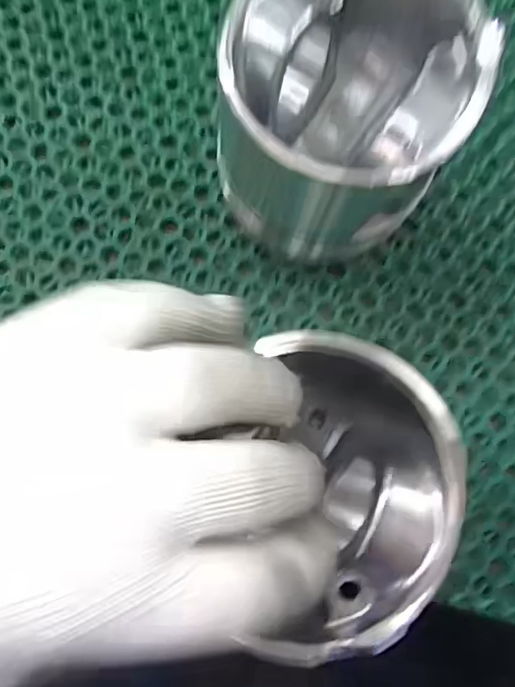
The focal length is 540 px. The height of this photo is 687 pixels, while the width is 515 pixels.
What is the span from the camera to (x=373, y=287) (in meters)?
0.263

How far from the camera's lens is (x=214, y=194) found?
0.265 m

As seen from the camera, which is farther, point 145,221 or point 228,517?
point 145,221

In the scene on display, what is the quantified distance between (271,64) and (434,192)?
116 millimetres

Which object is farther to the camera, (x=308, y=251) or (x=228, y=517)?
(x=308, y=251)

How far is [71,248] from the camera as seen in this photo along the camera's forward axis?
0.847 feet

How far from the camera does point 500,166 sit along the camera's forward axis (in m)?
0.277

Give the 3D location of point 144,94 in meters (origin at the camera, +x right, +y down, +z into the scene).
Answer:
(-0.057, -0.126, 0.272)

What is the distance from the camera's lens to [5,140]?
0.862ft

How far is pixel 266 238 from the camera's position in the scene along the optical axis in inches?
10.35

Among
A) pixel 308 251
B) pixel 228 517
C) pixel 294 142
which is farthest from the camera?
pixel 308 251

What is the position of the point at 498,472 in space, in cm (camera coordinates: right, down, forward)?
(11.0, 5.9, 25.1)

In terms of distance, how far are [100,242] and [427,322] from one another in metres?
0.161

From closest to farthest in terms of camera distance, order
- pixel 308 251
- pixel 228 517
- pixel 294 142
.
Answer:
1. pixel 228 517
2. pixel 294 142
3. pixel 308 251

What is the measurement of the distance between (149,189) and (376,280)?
11.9 centimetres

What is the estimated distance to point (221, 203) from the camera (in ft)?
0.868

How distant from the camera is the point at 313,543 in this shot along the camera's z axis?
0.151 meters

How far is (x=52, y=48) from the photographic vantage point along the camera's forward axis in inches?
10.73

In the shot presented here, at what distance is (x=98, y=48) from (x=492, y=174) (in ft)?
0.683

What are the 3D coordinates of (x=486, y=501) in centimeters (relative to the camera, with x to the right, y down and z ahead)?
(10.4, 7.2, 24.9)

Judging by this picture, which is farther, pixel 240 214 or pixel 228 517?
pixel 240 214

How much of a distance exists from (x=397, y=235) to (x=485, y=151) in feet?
0.205
